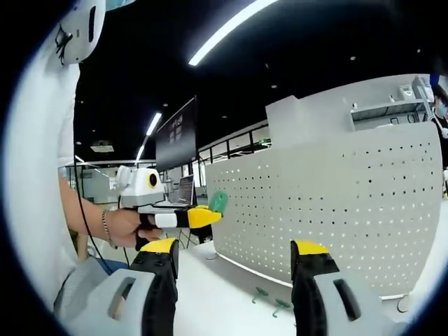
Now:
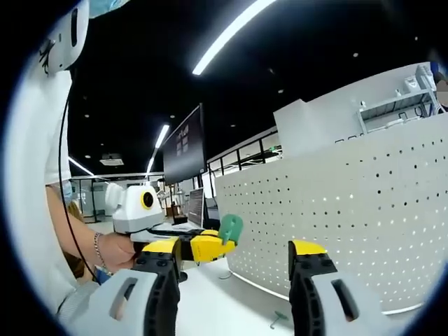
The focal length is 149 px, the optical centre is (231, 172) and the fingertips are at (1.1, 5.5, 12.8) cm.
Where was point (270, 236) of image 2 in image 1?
[259, 218]
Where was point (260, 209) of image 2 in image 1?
[249, 194]
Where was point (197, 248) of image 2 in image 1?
[192, 216]
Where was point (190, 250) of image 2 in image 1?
[186, 217]
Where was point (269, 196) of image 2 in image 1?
[258, 182]
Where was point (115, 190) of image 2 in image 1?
[126, 170]
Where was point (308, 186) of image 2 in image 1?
[296, 173]
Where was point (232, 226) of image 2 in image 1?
[220, 201]
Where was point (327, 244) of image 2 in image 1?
[313, 226]
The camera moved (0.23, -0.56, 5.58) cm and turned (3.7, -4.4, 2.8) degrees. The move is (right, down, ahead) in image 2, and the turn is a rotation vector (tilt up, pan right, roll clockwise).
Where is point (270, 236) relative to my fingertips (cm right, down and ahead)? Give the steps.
Match in image 1: (259, 218)
Lens distortion: small
With the camera's turn undone = (259, 218) rotated by (-3.7, 4.4, -2.8) degrees = (274, 228)
Shift in y = 228 - 236 = -8 px, too small to triangulate
Depth: about 32.6 cm
Right of the camera: about 9.3 cm
Down from the camera: about 15.5 cm
Offset = (right, down, depth) - fingertips = (9.3, 15.5, 32.6) - (1.1, 5.5, 12.8) = (8.2, 10.0, 19.8) cm
Between the fingers? no
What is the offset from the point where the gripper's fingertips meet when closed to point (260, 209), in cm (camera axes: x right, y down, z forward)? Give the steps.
Match in image 1: (249, 194)
Lens distortion: small
With the camera's turn undone = (249, 194) rotated by (-3.7, 4.4, -2.8) degrees = (262, 203)
Shift in y = 203 - 209 = -6 px, too small to triangulate
Depth: about 35.5 cm
Right of the camera: about 7.0 cm
Down from the camera: about 9.3 cm
Offset = (right, down, depth) - fingertips = (7.0, 9.3, 35.5) - (1.1, 5.5, 12.8) = (5.9, 3.8, 22.7) cm
Between the fingers? no
